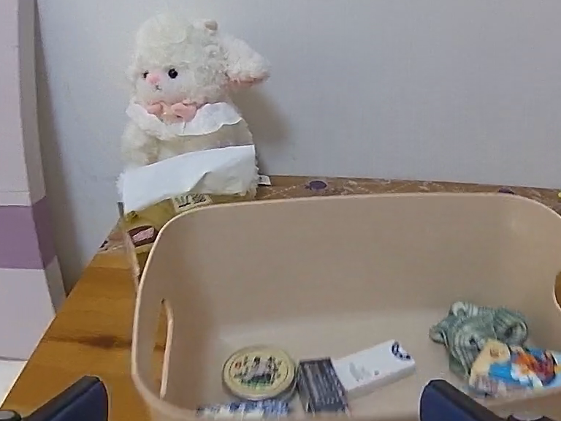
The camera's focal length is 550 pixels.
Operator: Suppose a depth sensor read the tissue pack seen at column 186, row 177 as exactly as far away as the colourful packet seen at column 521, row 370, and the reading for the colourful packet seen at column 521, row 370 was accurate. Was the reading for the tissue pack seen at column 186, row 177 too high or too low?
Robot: Too low
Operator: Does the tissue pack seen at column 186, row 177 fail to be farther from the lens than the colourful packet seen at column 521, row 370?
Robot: No
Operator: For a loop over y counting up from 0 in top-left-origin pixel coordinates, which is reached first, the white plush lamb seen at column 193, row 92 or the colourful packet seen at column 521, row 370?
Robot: The white plush lamb
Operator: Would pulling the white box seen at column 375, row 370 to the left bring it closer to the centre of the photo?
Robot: Yes
